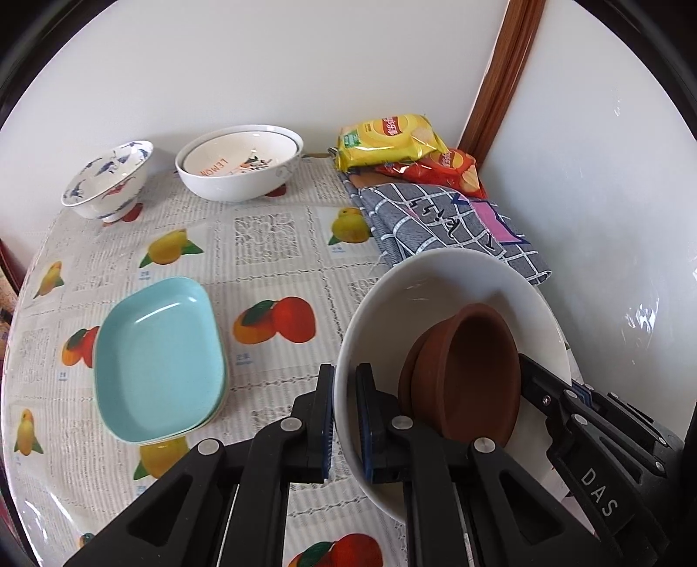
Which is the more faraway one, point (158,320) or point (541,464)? Probably point (158,320).
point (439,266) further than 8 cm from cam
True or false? true
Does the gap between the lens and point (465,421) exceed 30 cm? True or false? false
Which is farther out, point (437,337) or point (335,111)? That would be point (335,111).
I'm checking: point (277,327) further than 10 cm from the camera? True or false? true
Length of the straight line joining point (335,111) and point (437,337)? Somewhere around 50.8 cm.
